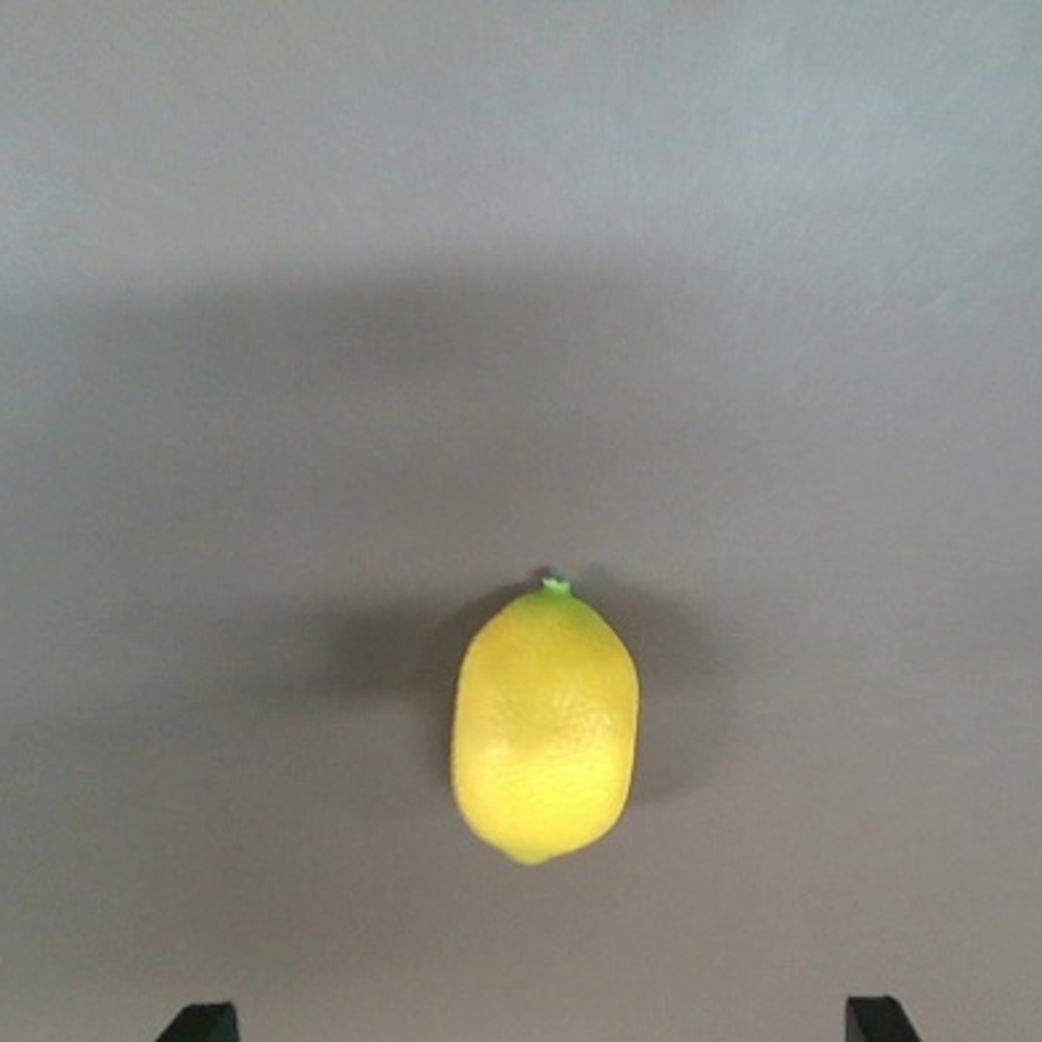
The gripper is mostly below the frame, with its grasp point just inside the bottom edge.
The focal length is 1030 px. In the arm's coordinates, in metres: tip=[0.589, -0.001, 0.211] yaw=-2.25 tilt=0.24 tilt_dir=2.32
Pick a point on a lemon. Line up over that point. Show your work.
Lemon: pixel (544, 727)
Spot straight below the gripper: (593, 633)
Error right in the picture ≈ -0.014 m
Error up in the picture ≈ -0.021 m
Picture right, in the arm's axes = (cos(yaw), sin(yaw)) = (cos(-2.25), sin(-2.25)) = (-0.628, -0.778)
Picture up, in the arm's axes = (-sin(yaw), cos(yaw)) = (0.778, -0.628)
Move = error right × picture right + error up × picture up = -0.014 × (-0.628, -0.778) + (-0.021) × (0.778, -0.628) = (-0.008, 0.024) m
New position = tip + move = (0.589, -0.001) + (-0.008, 0.024) = (0.581, 0.023) m
Length of the move = √((-0.008)² + 0.024²) = 0.025 m
Already lined up (within 0.02 m)? 0.025 ≥ 0.02, so no
